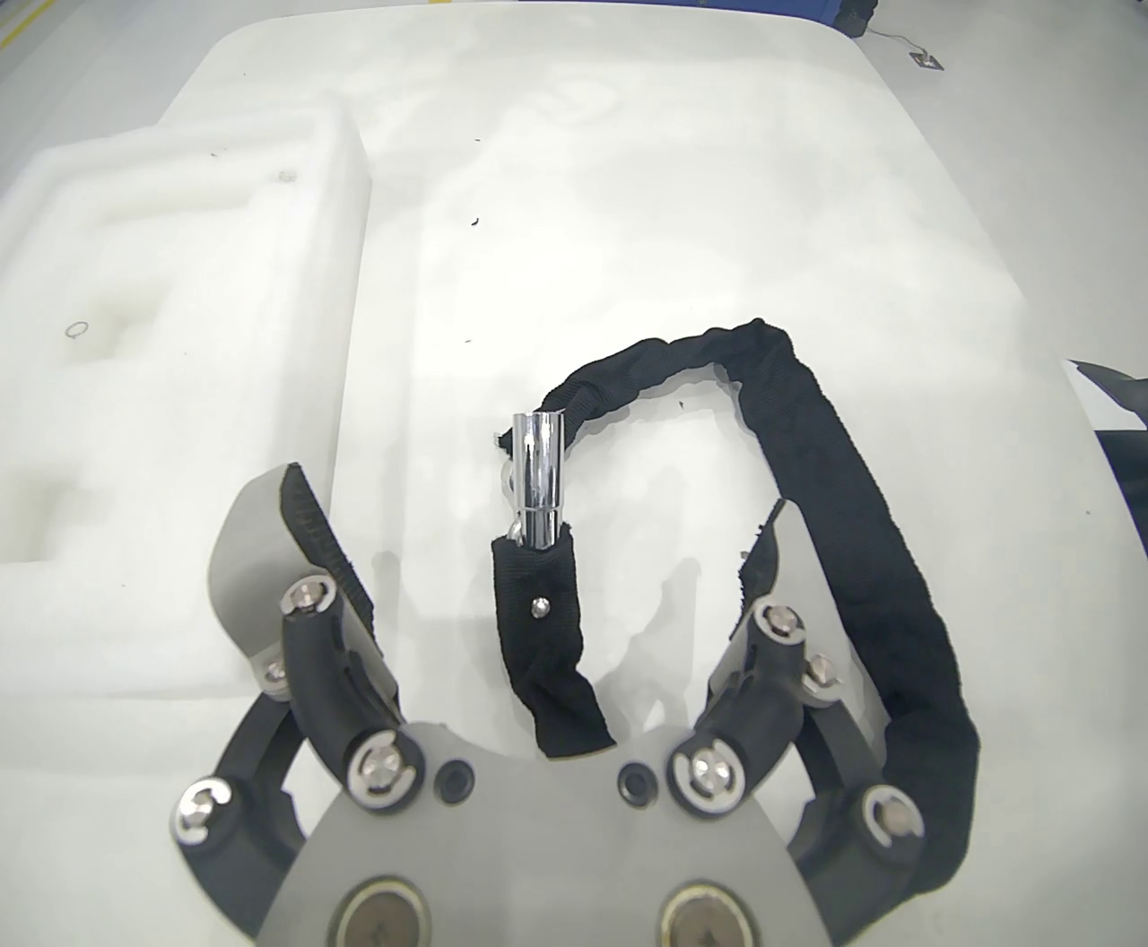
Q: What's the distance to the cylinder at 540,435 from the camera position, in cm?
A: Around 15.0 cm.
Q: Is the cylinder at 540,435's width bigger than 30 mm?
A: No.
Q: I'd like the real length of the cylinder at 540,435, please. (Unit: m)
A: Roughly 0.047 m.
